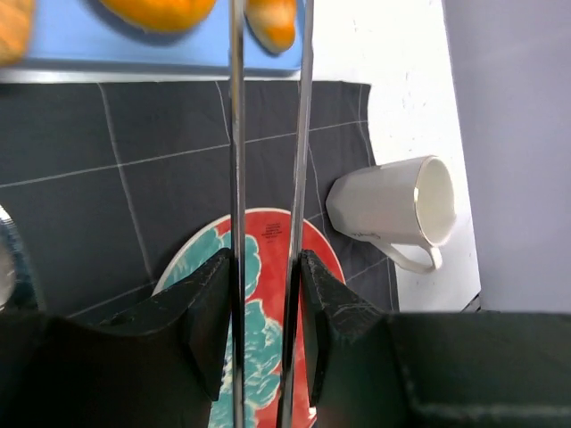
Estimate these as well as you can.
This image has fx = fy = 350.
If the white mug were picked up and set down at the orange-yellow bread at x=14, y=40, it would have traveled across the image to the left.
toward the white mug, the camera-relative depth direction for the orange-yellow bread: farther
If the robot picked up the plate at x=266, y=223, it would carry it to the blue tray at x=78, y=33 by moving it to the left in the frame.
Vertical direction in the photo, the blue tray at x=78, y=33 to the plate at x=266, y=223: down.
